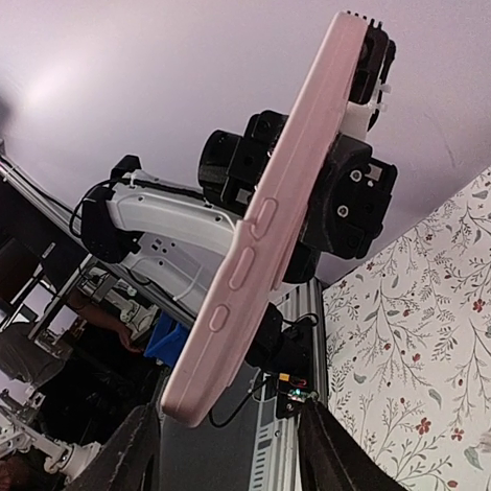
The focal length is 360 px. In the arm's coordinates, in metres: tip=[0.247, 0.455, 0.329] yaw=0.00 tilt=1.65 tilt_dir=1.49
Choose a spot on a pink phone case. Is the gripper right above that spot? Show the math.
Pink phone case: pixel (255, 263)
Going straight down, the gripper lands at: (228, 421)
Error right in the image ≈ 0.036 m
Error up in the image ≈ 0.012 m
Image right, in the arm's axes = (cos(yaw), sin(yaw)) = (cos(0.00), sin(0.00)) = (1.000, 0.000)
Image up, in the arm's axes = (-sin(yaw), cos(yaw)) = (0.000, 1.000)
Move = error right × image right + error up × image up = 0.036 × (1.000, 0.000) + 0.012 × (0.000, 1.000) = (0.036, 0.012) m
Target = tip + move = (0.247, 0.455) + (0.036, 0.012) = (0.283, 0.467) m
Distance to move = √(0.036² + 0.012²) = 0.038 m
Lined up (within 0.02 m)? 0.038 ≥ 0.02, so no
